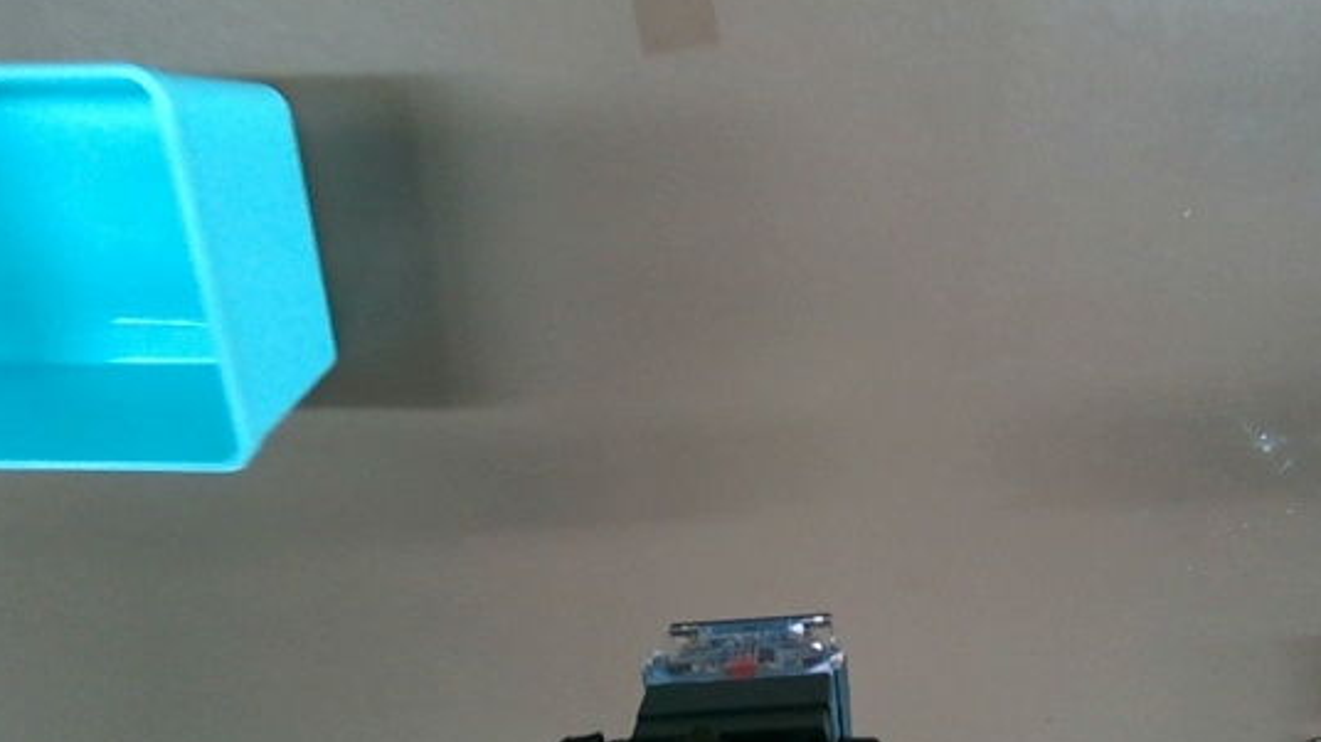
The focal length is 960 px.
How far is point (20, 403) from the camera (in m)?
0.305
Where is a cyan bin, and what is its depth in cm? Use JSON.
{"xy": [158, 314], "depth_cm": 32.5}
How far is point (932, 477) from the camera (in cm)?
33.7
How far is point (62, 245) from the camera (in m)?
0.316
